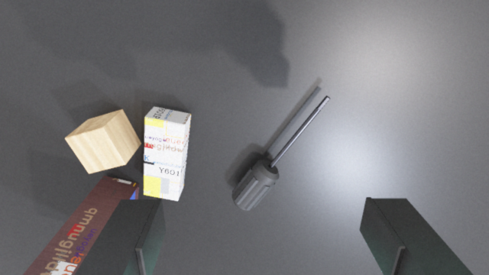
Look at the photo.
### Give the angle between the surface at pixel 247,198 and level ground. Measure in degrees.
7 deg.

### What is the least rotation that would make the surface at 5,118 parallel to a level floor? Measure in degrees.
0 deg.

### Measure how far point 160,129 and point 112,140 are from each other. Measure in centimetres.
3.2 cm.

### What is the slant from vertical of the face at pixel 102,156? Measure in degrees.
90 deg.

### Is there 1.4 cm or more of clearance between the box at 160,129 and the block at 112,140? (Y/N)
N.

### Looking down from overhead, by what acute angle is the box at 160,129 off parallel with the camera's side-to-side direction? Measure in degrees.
80 deg.

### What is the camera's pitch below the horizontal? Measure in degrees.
61 deg.

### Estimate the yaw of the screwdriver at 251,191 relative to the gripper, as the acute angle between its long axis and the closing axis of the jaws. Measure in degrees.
59 deg.

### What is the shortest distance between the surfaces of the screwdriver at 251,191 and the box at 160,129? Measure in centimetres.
4.1 cm.

